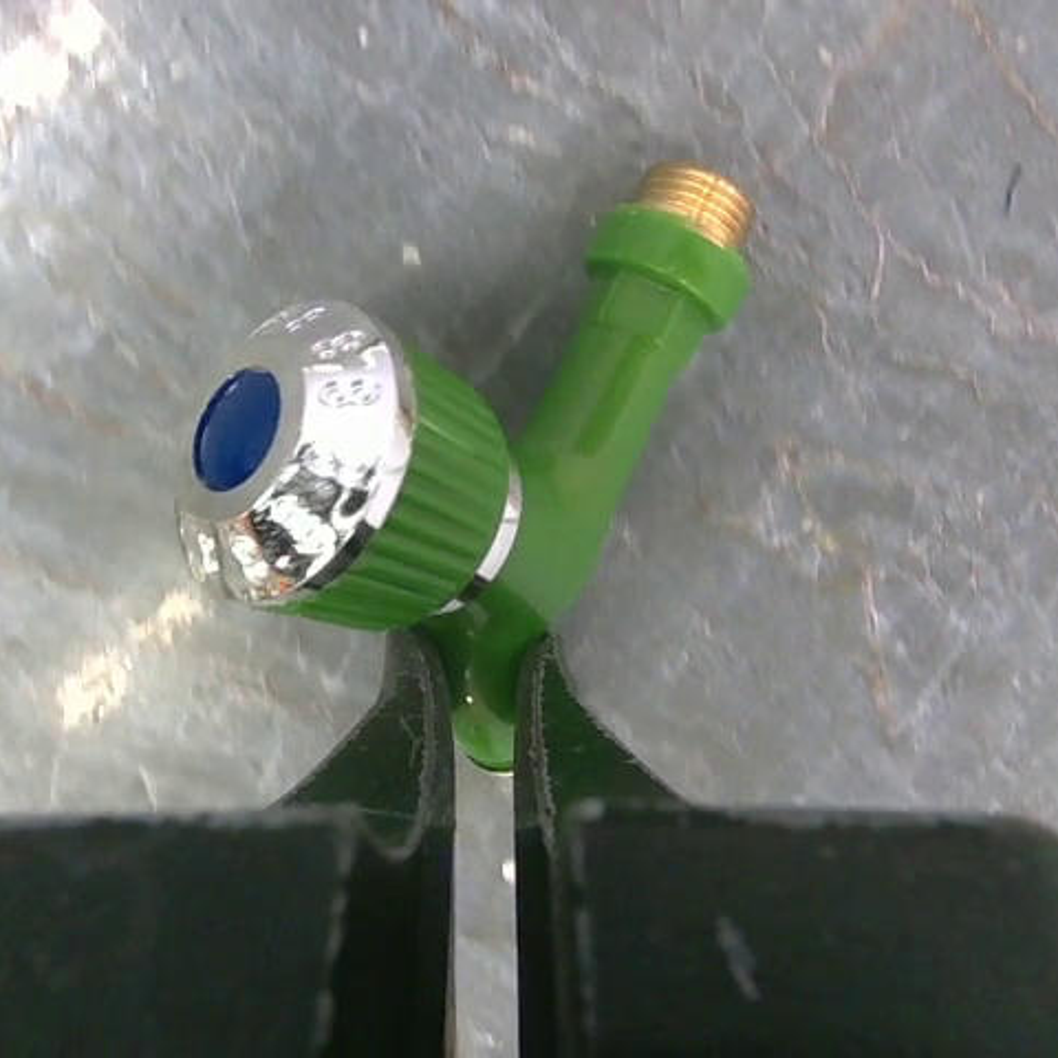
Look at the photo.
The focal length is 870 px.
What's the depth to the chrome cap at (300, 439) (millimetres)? That's 95 mm.
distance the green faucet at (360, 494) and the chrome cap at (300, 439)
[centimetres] My estimate is 0.9 cm.
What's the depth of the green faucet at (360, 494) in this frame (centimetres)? 9.6 cm from the camera.
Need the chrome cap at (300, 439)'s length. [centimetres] Somewhere around 3.7 cm.
